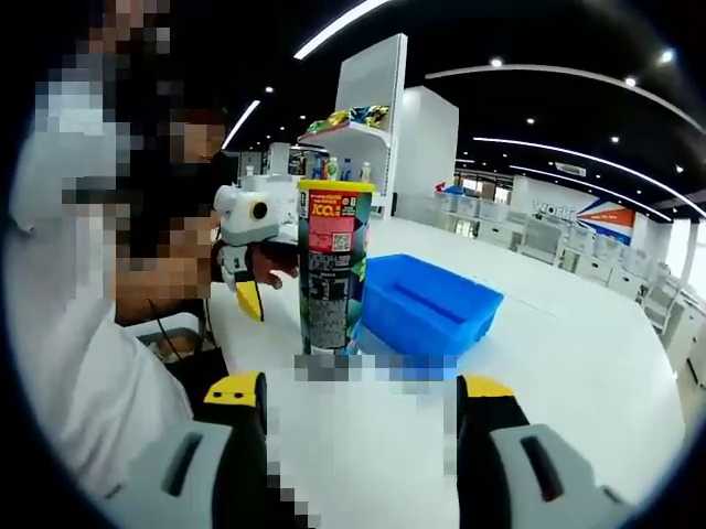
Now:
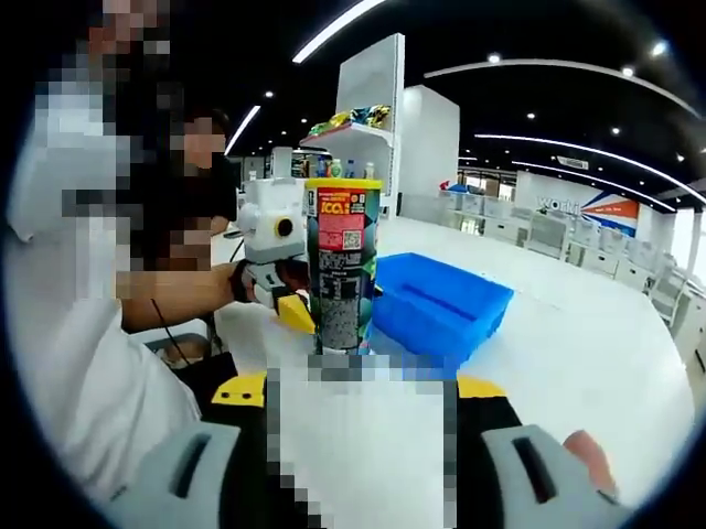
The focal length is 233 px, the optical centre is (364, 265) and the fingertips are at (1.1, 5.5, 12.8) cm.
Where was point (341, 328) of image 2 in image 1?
[329, 328]
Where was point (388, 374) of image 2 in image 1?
[375, 374]
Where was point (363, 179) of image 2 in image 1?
[358, 180]
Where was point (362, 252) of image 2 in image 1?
[351, 254]
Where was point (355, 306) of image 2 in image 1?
[343, 307]
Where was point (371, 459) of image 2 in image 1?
[358, 458]
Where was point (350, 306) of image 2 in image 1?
[338, 307]
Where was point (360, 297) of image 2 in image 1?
[348, 298]
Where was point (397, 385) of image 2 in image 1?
[384, 385]
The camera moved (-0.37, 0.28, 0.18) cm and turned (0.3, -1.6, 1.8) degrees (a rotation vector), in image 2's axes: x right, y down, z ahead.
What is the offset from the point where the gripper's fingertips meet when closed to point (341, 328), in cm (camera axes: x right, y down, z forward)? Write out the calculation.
In image 1: (329, 328)
Lens distortion: small
Without the rotation = (329, 328) rotated by (-0.3, 1.6, -1.8) degrees = (338, 330)
Disparity in x = 338 − 341 = -3 px, too small to triangulate
Depth by eye ≈ 21.6 cm
Right of the camera ≈ -2.2 cm
Down from the camera ≈ 6.1 cm
From the fingertips = (right, down, depth) − fingertips = (-2.2, 6.1, 21.6) − (1.1, 5.5, 12.8) = (-3.3, 0.6, 8.8) cm
Between the fingers? no
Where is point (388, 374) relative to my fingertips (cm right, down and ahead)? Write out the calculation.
In image 1: (375, 374)
Lens distortion: small
Without the rotation = (375, 374) rotated by (-0.3, 1.6, -1.8) degrees = (385, 375)
Disparity in x = 385 − 388 = -3 px, too small to triangulate
Depth by eye ≈ 23.9 cm
Right of the camera ≈ 2.7 cm
Down from the camera ≈ 12.1 cm
From the fingertips = (right, down, depth) − fingertips = (2.7, 12.1, 23.9) − (1.1, 5.5, 12.8) = (1.6, 6.6, 11.1) cm
Between the fingers? no
